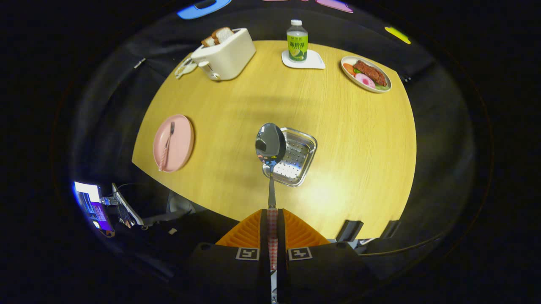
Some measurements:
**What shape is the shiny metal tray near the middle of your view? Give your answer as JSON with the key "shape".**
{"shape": "rounded rectangle"}

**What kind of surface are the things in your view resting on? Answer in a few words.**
A light wooden tabletop

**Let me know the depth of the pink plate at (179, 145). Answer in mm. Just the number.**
370

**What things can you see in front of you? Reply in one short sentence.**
I can see a toaster with bread, a green bottle, a plate of food, a pink plate with a fork, a metal tray and a spoon.

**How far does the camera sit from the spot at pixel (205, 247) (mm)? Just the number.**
64

